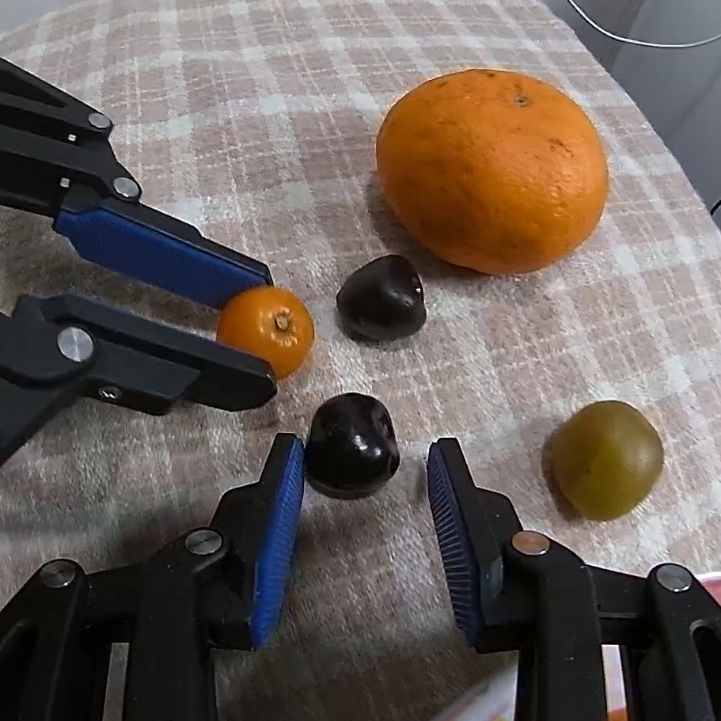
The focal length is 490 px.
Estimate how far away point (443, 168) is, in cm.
12.5
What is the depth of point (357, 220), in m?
0.165
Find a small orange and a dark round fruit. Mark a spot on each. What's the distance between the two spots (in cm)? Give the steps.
Small orange: pixel (263, 322), depth ≈ 11.3 cm
Dark round fruit: pixel (351, 447), depth ≈ 11.0 cm
Offset across the image ≈ 3.5 cm
Depth offset = 11.3 - 11.0 = 0.3 cm
Total distance = sqrt(offset across the image^2 + depth offset^2) = sqrt(3.5^2 + 0.3^2) = 3.5 cm
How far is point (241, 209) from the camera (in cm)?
16.2
